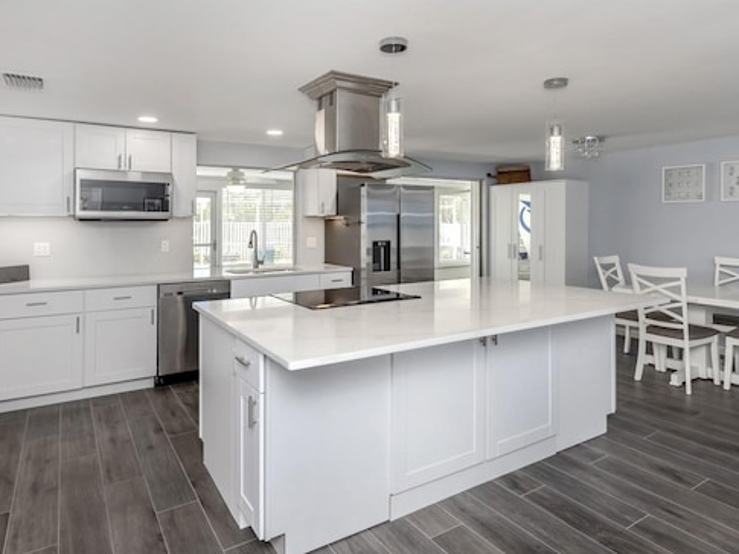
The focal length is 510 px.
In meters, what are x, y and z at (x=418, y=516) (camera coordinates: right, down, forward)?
(0.23, 1.09, 2.31)

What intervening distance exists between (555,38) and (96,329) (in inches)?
148

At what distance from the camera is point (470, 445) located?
98.6 inches

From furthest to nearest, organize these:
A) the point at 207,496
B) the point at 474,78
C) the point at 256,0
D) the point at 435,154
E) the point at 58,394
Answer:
the point at 435,154 → the point at 58,394 → the point at 474,78 → the point at 207,496 → the point at 256,0

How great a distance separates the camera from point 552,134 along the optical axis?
2807mm

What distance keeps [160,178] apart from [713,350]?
494 centimetres

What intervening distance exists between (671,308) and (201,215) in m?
4.85

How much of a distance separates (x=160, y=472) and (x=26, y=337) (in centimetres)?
180

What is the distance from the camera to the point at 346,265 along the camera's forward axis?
5.65 metres

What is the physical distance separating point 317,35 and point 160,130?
2.74 m

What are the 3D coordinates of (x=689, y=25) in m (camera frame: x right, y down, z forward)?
(1.43, -1.13, 2.19)

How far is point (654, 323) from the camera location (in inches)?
164

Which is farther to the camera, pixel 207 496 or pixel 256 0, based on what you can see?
pixel 207 496

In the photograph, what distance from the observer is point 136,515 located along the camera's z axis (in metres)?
2.38

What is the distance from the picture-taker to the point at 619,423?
10.8ft

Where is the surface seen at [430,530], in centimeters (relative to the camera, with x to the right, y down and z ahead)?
(27, 110, 220)

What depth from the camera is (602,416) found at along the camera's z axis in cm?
314

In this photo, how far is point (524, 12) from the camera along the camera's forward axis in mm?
2086

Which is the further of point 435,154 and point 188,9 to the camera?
point 435,154

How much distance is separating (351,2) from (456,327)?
1.40 m

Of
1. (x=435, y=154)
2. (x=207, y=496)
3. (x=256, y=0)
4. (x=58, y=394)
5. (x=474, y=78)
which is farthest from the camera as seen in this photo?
(x=435, y=154)

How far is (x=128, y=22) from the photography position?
2251mm

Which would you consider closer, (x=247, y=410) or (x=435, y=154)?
(x=247, y=410)
